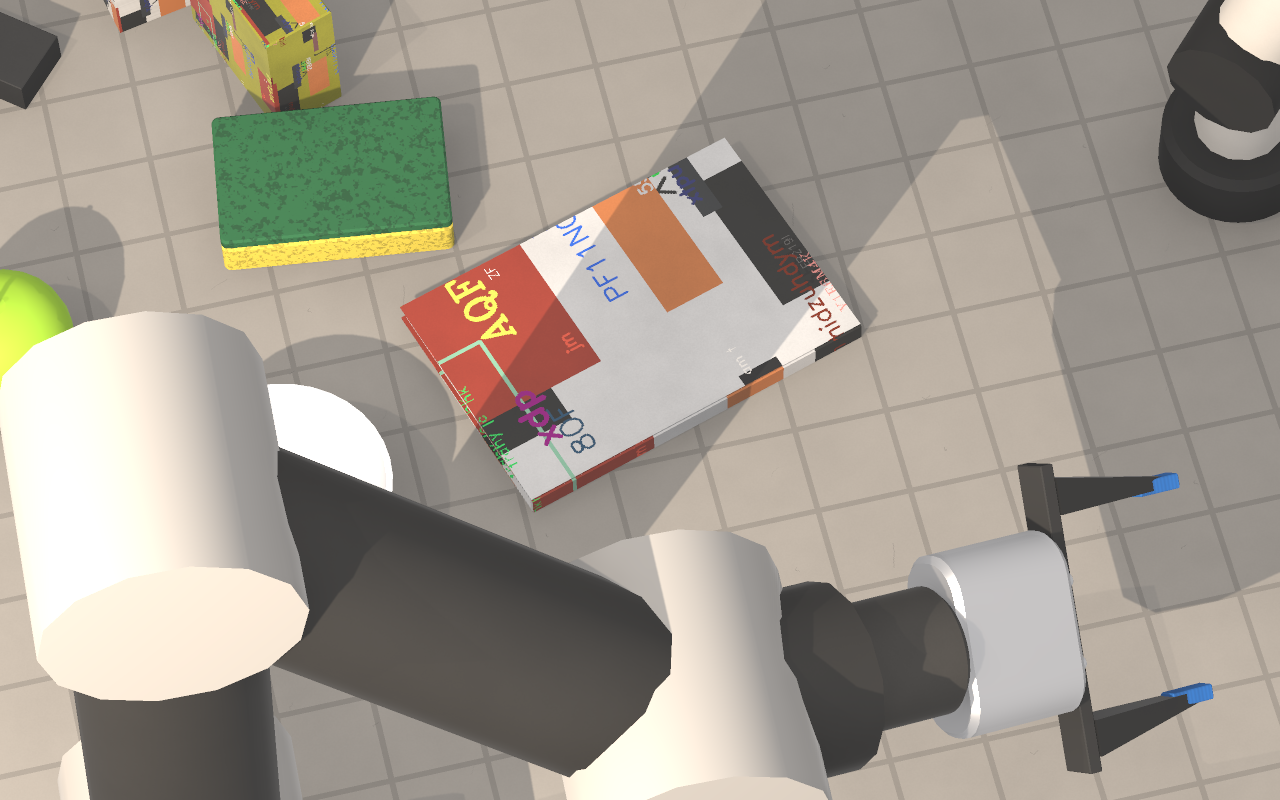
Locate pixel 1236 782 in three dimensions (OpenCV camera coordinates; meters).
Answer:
(0.264, 0.169, 2.388)

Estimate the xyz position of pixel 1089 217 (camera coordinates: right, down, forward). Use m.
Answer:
(0.211, -0.086, 2.535)

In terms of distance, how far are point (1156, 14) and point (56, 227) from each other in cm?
53.5

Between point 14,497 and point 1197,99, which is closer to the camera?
point 14,497

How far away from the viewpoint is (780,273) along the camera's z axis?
251.1cm

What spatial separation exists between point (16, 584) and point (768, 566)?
1.563 ft

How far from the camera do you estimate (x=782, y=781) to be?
2047 millimetres

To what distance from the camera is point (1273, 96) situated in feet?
7.982

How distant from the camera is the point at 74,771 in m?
2.256

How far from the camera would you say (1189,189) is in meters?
2.519

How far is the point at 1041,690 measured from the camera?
215.6cm

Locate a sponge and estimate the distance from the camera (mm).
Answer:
(332, 183), 2522 mm

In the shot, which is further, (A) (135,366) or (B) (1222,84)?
(B) (1222,84)

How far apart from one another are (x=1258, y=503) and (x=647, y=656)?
0.493 metres

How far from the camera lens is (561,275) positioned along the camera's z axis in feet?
8.244

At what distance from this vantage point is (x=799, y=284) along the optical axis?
8.228ft

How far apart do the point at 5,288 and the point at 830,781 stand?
17.26 inches
